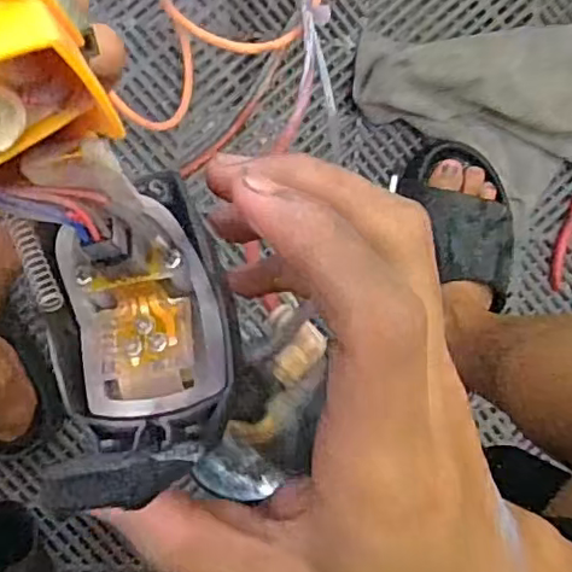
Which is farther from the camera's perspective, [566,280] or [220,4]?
[566,280]

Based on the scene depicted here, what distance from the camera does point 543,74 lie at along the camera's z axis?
75.0 centimetres

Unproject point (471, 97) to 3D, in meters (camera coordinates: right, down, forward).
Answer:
(0.201, -0.207, 0.744)

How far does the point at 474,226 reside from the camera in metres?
0.71

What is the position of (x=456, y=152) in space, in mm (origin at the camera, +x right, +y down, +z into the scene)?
(186, -148, 754)

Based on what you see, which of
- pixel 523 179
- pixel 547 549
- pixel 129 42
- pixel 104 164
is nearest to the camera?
pixel 104 164

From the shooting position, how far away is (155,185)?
162 mm

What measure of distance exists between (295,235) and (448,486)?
7.8cm

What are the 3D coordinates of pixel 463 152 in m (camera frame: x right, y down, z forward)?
(0.196, -0.149, 0.760)

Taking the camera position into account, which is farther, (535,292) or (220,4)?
(535,292)

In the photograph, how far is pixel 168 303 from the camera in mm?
170

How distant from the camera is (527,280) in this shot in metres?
0.81

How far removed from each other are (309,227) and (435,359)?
0.05m

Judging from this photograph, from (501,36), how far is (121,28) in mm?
404

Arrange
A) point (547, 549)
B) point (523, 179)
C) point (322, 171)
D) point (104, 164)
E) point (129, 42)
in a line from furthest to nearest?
point (523, 179) > point (129, 42) > point (547, 549) > point (322, 171) > point (104, 164)

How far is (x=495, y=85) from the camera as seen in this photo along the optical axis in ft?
2.42

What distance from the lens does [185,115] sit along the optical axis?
2.396 ft

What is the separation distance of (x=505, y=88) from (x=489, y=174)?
0.09 meters

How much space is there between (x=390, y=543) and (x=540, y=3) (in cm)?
77.5

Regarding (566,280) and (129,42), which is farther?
(566,280)

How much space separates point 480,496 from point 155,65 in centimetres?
63.7

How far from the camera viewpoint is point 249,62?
0.74 meters

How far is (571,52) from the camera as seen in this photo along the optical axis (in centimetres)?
75.8
